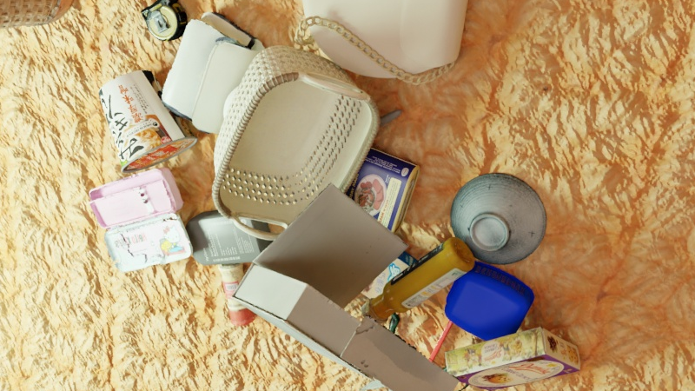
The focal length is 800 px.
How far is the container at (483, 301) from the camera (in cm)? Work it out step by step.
Edges: (453, 283), (523, 321)
Actual span ~ 11.4 cm
Apparent span = sqrt((523 - 453)**2 + (321 - 283)**2) = 80 px
Depth = focal length * actual span / apparent span = 800 * 11.4 / 80 = 114.0 cm
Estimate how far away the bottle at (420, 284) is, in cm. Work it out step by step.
Edges: (370, 317), (469, 248)
Actual span ~ 17.3 cm
Apparent span = sqrt((469 - 370)**2 + (317 - 248)**2) = 121 px
Depth = focal length * actual span / apparent span = 800 * 17.3 / 121 = 114.4 cm
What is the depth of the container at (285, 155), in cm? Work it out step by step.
Edges: (341, 69), (236, 226)
Actual span ~ 25.4 cm
Apparent span = sqrt((341 - 236)**2 + (226 - 69)**2) = 189 px
Depth = focal length * actual span / apparent span = 800 * 25.4 / 189 = 107.5 cm
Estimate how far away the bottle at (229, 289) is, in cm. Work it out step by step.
Edges: (229, 264), (244, 326)
Actual span ~ 10.4 cm
Apparent span = sqrt((244 - 229)**2 + (326 - 264)**2) = 64 px
Depth = focal length * actual span / apparent span = 800 * 10.4 / 64 = 130.0 cm
